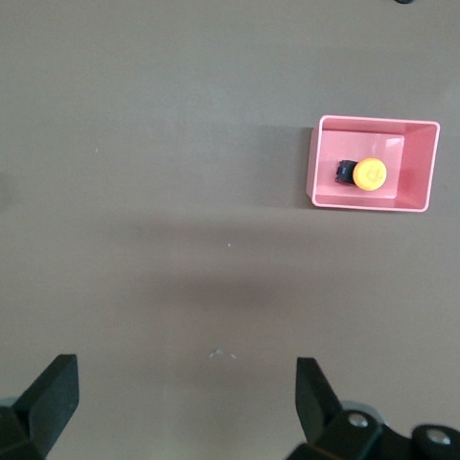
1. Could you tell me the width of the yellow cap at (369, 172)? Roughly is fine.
Best guess: 4 cm.
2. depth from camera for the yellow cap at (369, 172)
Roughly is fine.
About 44 cm from the camera.
